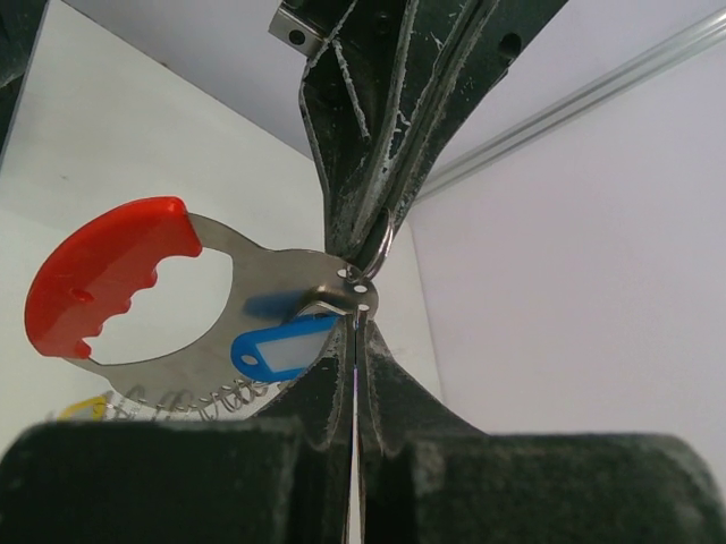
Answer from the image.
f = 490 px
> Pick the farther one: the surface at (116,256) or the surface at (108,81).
surface at (108,81)
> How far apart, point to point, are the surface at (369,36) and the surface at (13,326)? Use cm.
38
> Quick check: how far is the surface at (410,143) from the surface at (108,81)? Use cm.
55
